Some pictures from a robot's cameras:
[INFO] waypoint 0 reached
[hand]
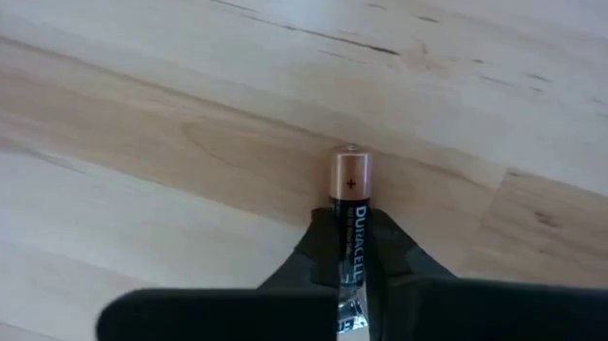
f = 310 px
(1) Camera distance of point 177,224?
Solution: Approximately 111 mm.
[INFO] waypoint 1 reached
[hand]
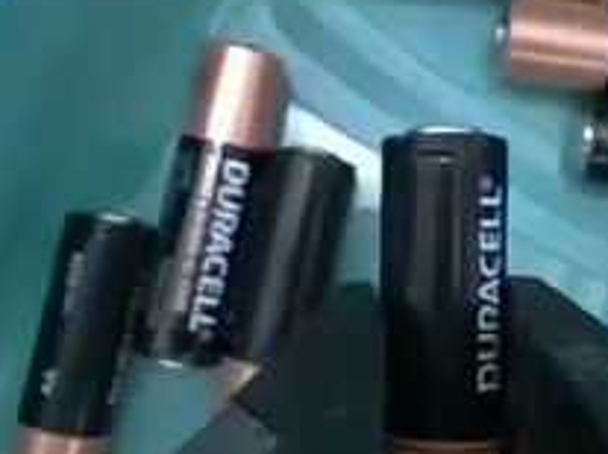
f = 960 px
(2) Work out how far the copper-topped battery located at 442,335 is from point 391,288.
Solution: Approximately 8 mm.
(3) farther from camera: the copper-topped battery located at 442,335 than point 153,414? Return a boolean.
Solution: False
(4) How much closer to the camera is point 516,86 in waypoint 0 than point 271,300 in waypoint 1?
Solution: 43 mm.
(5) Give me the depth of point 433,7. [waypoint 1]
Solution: Approximately 150 mm.
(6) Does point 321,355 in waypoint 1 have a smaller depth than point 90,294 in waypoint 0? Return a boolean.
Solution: True
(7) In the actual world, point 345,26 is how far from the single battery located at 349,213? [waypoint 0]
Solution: Approximately 56 mm.
